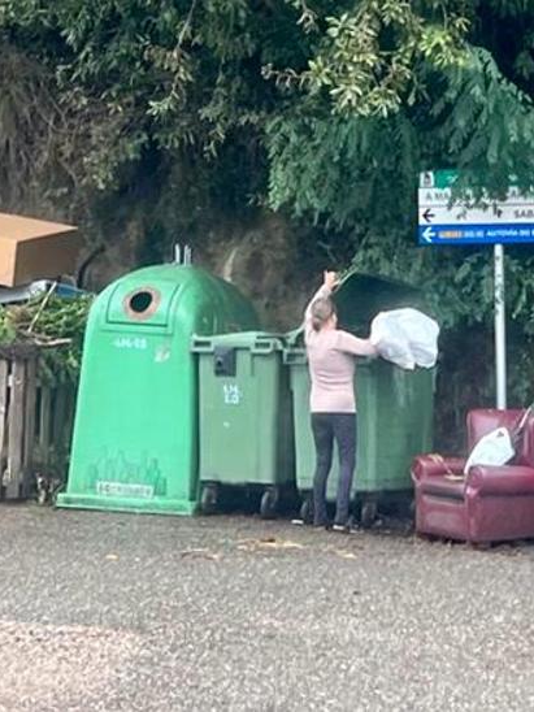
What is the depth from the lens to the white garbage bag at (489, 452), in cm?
923.4
